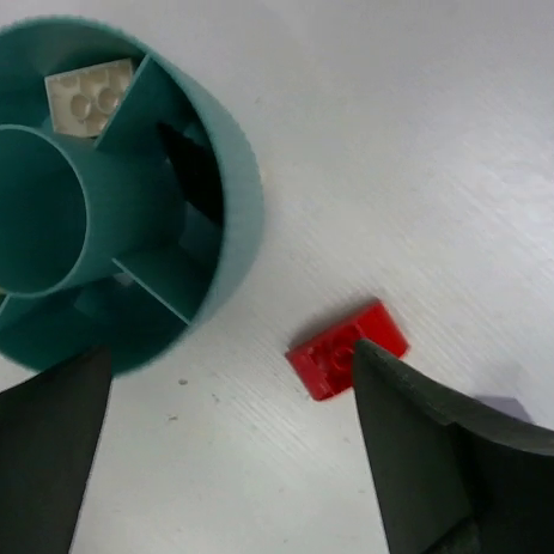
If the gripper's shell got scuffed by the white lego @ (x=84, y=96), which side, left or right in the camera's view, would the scuff least likely be on? right
If this photo were flipped horizontally, left to right, would the red lego @ (x=321, y=361) be on the right or left side of the white lego @ (x=84, y=96)? left
